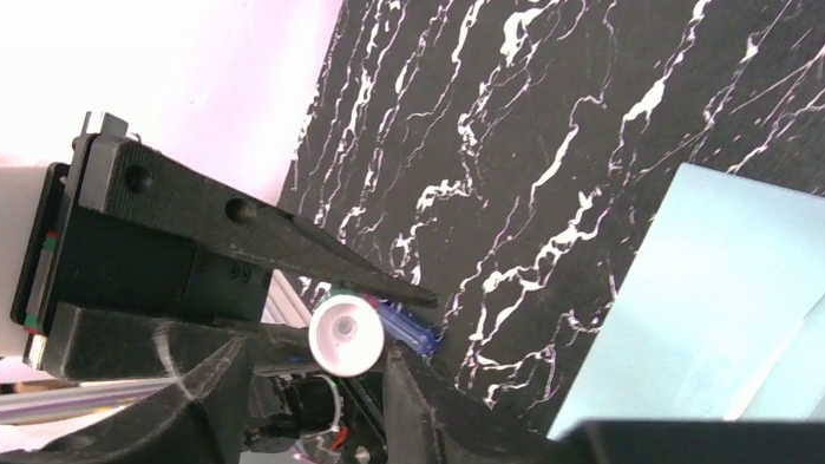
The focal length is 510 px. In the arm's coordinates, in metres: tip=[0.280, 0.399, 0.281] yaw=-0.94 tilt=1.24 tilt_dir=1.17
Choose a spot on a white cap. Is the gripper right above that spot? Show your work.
White cap: pixel (346, 325)
Spot straight below the gripper: (689, 336)
Error right in the image ≈ 0.010 m, ignoring height (the point only appears left of the landing spot because of the viewpoint)
Error up in the image ≈ 0.007 m
Image right, in the arm's axes = (cos(yaw), sin(yaw)) = (cos(-0.94), sin(-0.94)) = (0.590, -0.808)
Image up, in the arm's axes = (-sin(yaw), cos(yaw)) = (0.808, 0.590)
Move = error right · image right + error up · image up = 0.010 · (0.590, -0.808) + 0.007 · (0.808, 0.590) = (0.012, -0.004) m
Goal = tip + move = (0.280, 0.399) + (0.012, -0.004) = (0.292, 0.395) m
Distance to move = √(0.012² + (-0.004)²) = 0.013 m
Lined up (within 0.02 m)? 0.013 < 0.02, so yes
